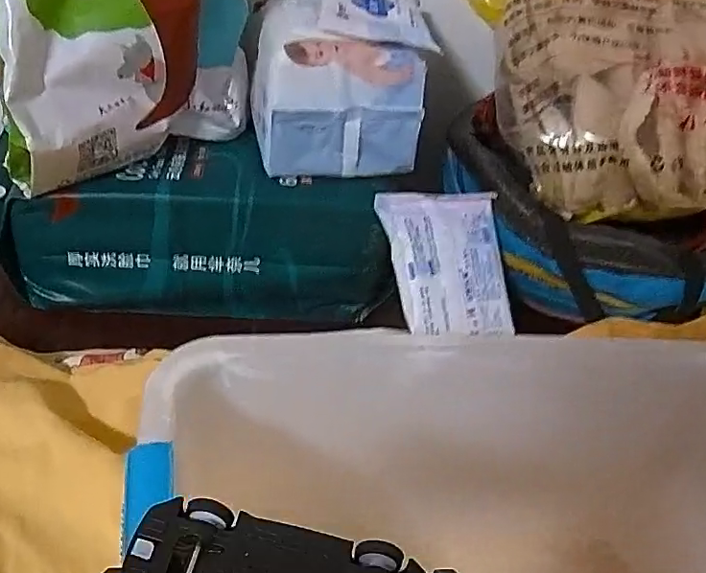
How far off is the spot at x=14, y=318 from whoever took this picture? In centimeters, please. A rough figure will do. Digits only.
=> 48
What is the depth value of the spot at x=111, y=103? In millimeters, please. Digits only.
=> 431
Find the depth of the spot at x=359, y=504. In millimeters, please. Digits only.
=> 327
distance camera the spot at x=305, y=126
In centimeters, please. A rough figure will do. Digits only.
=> 46
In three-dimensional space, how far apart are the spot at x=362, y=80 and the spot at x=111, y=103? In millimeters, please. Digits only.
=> 159
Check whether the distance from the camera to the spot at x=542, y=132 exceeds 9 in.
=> yep
